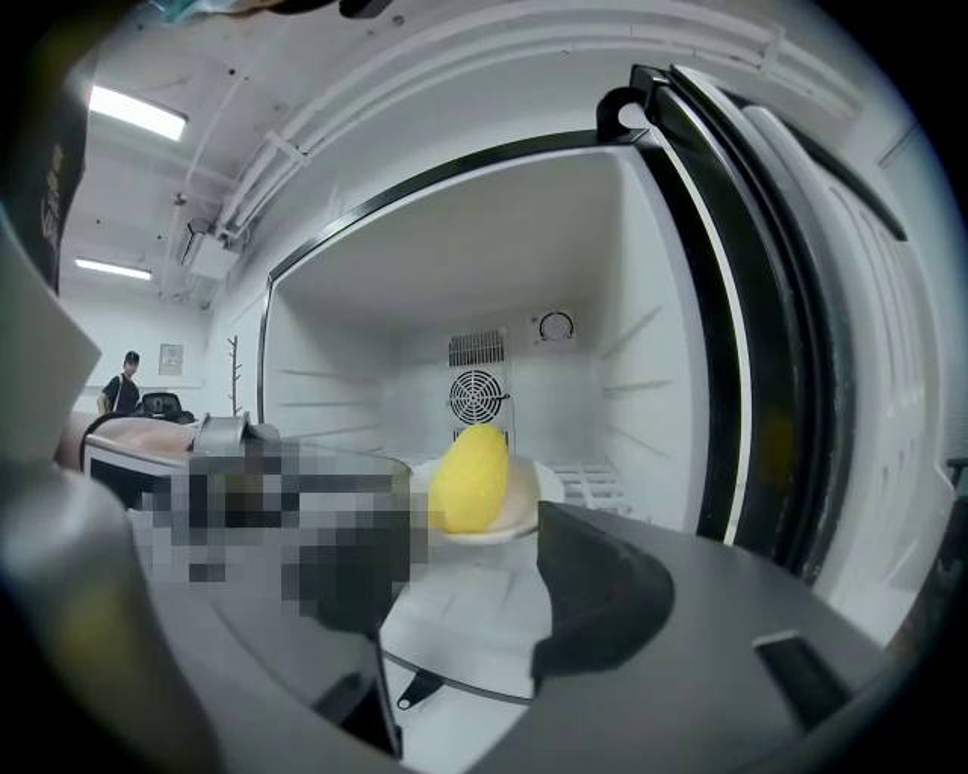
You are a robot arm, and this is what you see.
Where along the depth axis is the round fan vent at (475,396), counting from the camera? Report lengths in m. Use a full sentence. The round fan vent at (475,396) appears at a camera distance of 0.327 m.
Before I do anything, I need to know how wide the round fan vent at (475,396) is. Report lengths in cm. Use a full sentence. The round fan vent at (475,396) has a width of 7.9 cm.
